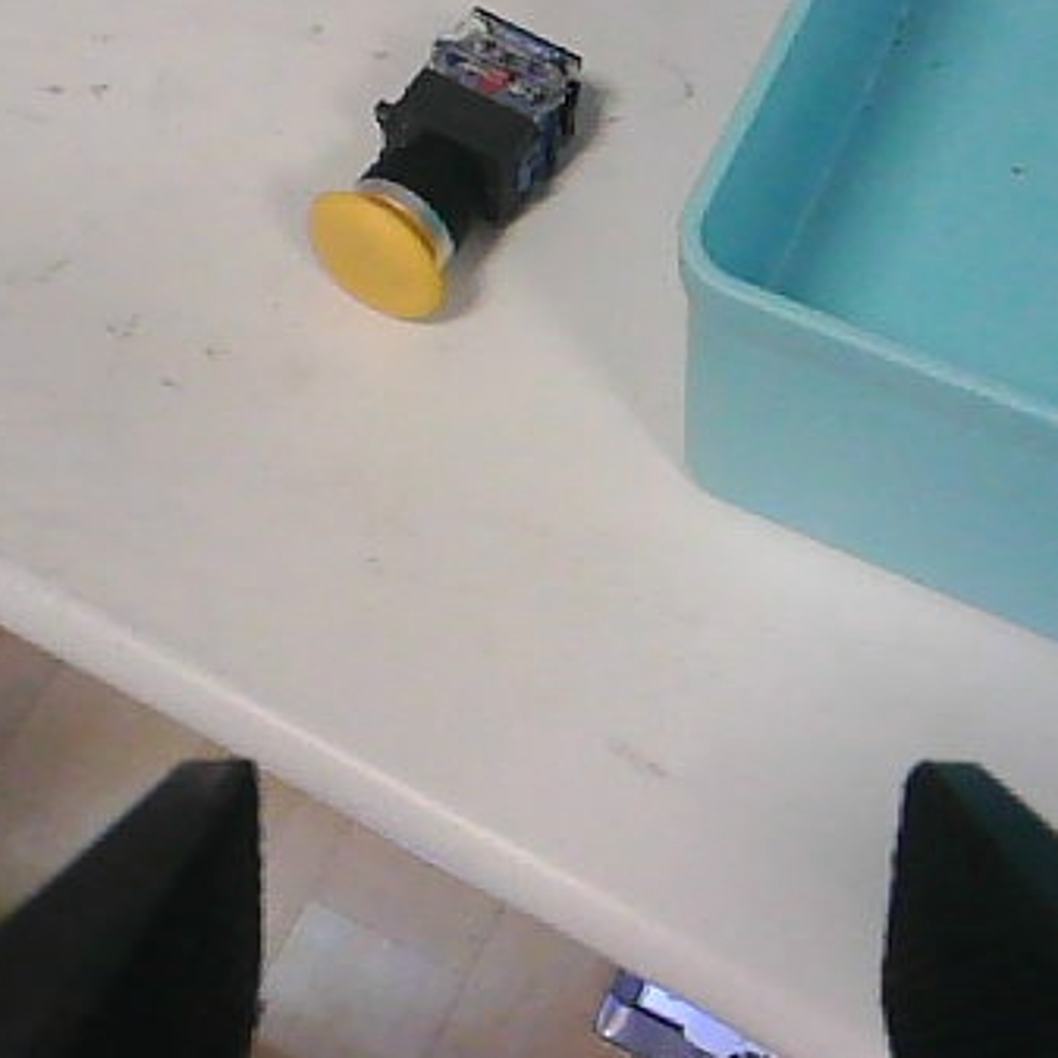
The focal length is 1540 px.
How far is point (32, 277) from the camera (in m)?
0.39
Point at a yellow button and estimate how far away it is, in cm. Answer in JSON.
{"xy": [378, 252], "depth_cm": 37.1}
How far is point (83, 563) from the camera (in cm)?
36.1
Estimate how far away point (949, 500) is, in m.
0.32
